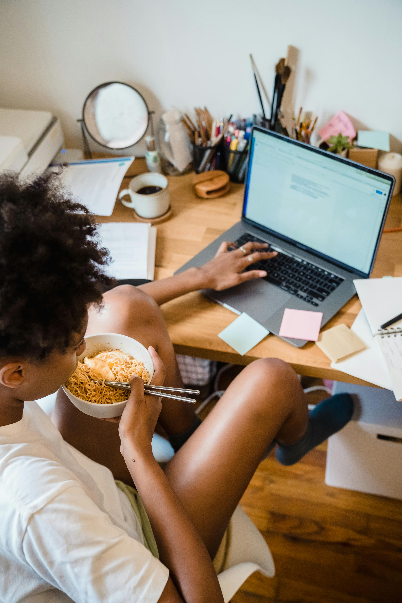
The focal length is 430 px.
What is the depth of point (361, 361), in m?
0.88
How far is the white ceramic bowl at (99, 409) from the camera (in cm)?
75.7
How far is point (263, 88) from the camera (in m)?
1.25
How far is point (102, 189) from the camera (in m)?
1.32
